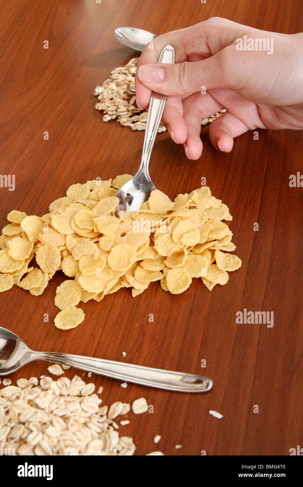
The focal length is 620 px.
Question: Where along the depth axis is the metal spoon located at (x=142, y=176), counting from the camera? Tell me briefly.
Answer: Depth: 471 mm.

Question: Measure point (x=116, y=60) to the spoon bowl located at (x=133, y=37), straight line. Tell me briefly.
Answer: Roughly 27 mm in a straight line.

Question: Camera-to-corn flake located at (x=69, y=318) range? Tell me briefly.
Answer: 411 mm from the camera.

